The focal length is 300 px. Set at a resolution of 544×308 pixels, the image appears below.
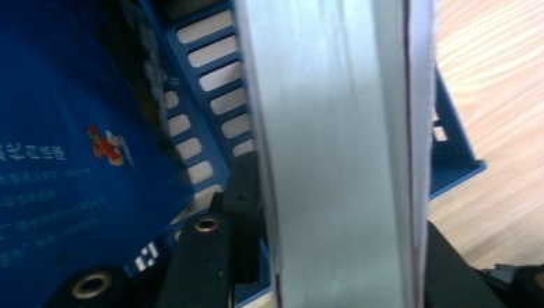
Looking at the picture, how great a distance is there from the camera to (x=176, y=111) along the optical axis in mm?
271

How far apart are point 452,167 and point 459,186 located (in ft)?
0.361

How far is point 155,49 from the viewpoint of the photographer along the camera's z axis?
0.861 ft

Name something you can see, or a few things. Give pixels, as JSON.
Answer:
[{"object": "thick book", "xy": [337, 157]}]

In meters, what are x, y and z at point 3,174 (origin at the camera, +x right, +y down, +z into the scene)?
(-0.066, 0.005, 0.072)

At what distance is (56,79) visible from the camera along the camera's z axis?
0.111 metres

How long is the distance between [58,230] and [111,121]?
0.078 m

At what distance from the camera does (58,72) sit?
4.52 inches

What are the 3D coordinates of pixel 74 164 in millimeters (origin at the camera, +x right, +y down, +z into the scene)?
(-69, 4, 104)

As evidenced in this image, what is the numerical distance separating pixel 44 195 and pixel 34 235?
0.013 meters

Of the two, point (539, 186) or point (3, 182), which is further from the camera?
point (539, 186)

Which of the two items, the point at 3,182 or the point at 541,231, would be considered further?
the point at 541,231

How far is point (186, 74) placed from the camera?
0.271 metres

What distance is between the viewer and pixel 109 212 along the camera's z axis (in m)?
0.114

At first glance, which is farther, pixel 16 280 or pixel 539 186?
pixel 539 186

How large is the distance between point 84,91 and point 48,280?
94 millimetres

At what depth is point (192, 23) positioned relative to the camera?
0.903ft

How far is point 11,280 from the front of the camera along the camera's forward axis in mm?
63
